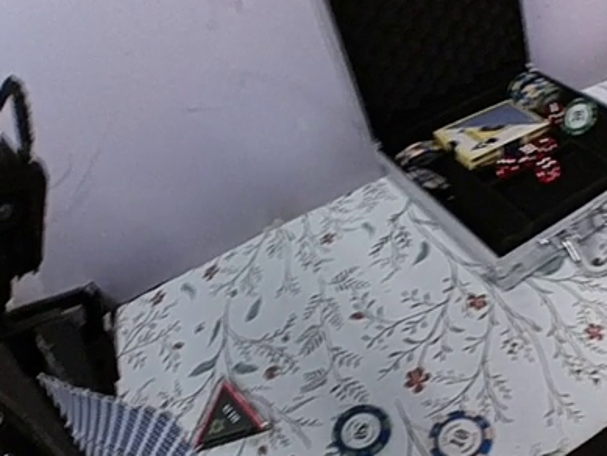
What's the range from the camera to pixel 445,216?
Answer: 41.4 centimeters
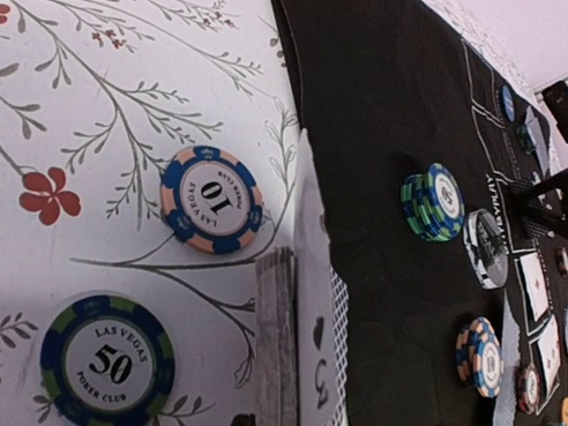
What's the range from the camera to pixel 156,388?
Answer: 10.3 centimeters
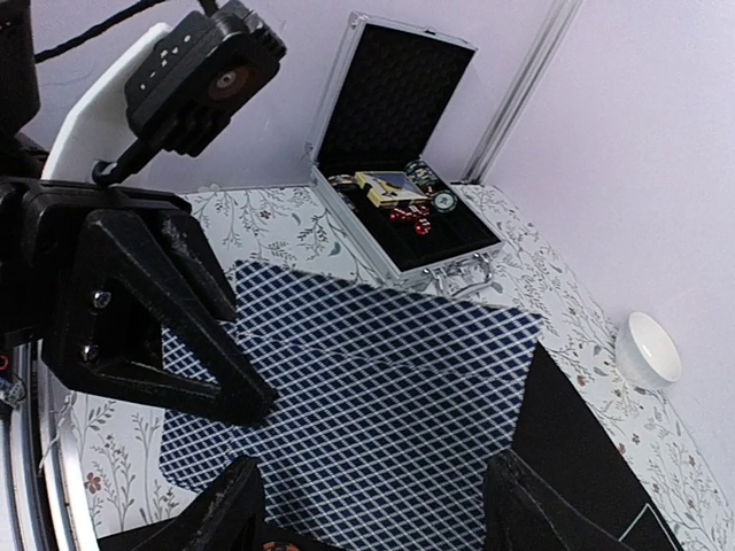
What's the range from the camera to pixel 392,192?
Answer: 52.8 centimeters
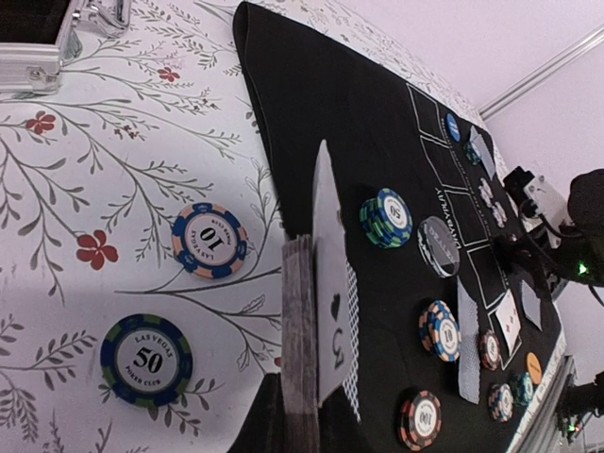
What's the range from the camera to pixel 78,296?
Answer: 10.8 centimeters
